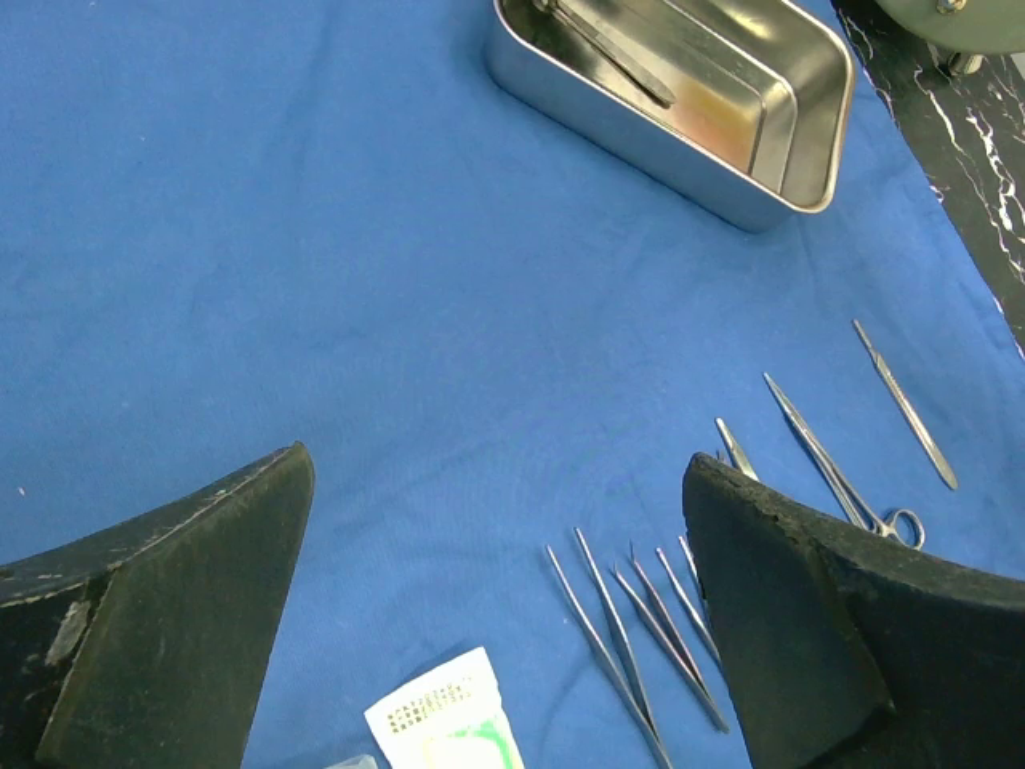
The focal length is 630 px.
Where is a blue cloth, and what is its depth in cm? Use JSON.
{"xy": [285, 225], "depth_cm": 31.0}
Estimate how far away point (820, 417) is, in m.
0.406
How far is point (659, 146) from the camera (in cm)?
36.9
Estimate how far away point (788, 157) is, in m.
0.430
